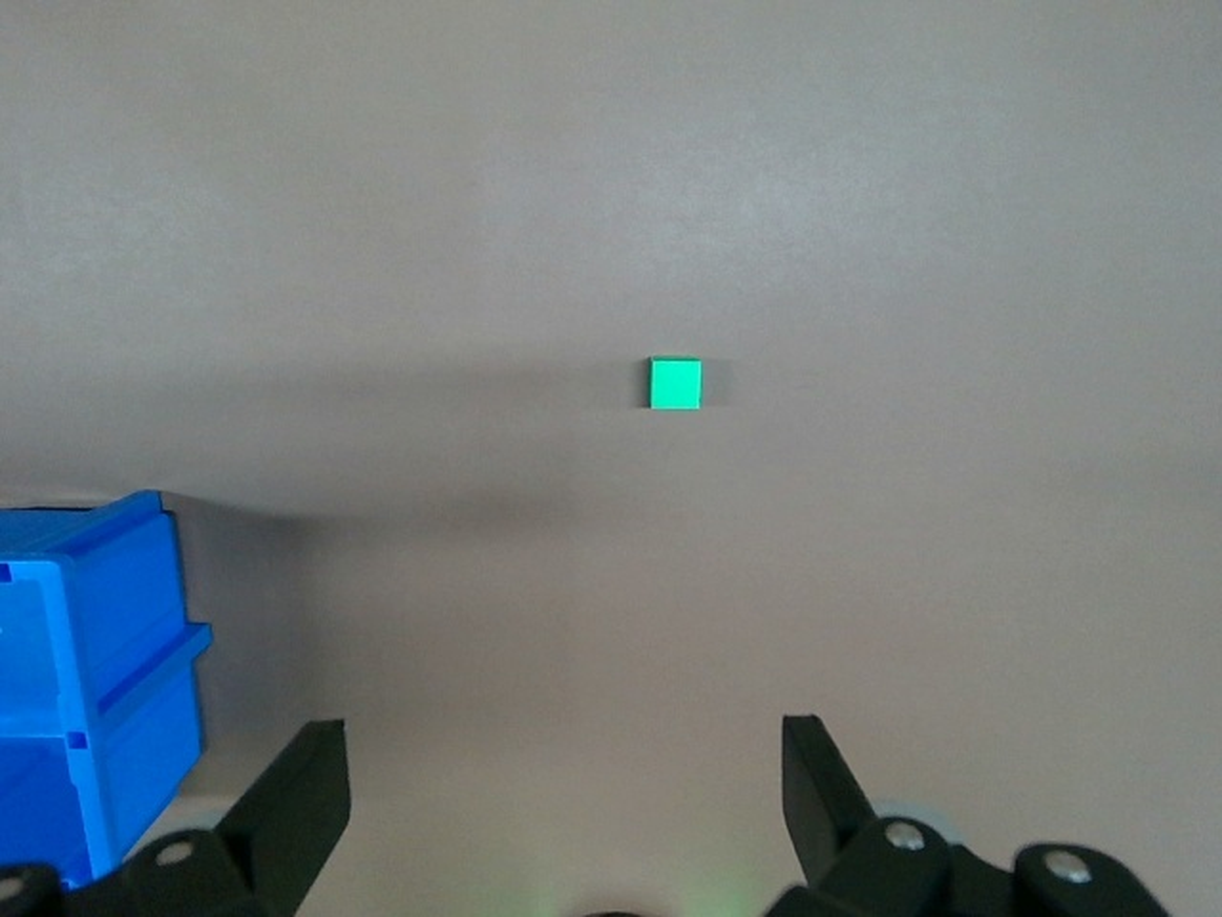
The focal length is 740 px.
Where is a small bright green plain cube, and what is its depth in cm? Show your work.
Pixel: (676, 381)
Edge pixels: (650, 383), (701, 383)
Size in the image = 701 − 650 = 51 px
True size ≈ 3.7 cm
Depth = focal length × true size ÷ size in the image = 740 × 3.7 ÷ 51 = 53.7 cm
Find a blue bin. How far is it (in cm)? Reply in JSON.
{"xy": [100, 644], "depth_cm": 49.5}
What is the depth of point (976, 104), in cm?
50.8
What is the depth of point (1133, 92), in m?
0.505
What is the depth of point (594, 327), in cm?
55.0
